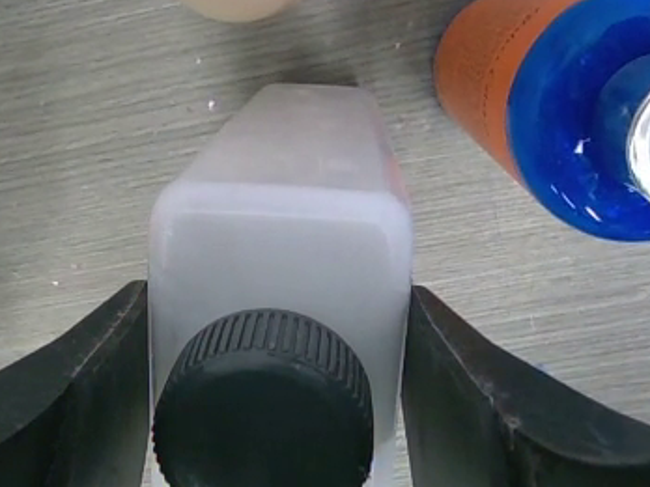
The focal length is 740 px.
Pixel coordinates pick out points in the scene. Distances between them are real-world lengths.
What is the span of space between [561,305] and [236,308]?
21.8 centimetres

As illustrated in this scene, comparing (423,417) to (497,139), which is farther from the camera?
(497,139)

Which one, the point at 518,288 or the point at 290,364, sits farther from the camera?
the point at 518,288

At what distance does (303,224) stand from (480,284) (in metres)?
0.199

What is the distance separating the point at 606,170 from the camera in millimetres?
146

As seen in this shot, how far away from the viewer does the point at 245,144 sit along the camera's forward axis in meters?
0.155

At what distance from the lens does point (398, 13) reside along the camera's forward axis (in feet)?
0.900

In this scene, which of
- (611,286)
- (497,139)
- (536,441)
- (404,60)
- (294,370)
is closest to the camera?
(536,441)

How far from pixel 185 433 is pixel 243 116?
10.2 cm

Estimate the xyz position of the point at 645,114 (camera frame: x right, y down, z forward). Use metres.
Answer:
(0.055, -0.022, 0.128)

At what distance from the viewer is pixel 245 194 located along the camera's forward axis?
0.406 ft

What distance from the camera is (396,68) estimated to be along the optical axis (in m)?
0.281

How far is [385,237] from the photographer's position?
123mm

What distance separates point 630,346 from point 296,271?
238 millimetres

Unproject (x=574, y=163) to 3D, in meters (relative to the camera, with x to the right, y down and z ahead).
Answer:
(0.050, -0.016, 0.150)

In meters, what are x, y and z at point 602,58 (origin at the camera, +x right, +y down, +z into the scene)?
(0.055, -0.037, 0.147)

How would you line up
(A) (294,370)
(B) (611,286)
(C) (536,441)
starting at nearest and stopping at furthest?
(C) (536,441) < (A) (294,370) < (B) (611,286)

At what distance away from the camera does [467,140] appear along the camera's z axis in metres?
0.290

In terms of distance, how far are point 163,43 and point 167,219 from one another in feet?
0.573

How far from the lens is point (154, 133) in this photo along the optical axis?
289mm

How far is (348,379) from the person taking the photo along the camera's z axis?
11.5 cm

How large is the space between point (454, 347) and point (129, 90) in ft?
0.702

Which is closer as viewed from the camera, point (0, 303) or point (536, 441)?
point (536, 441)
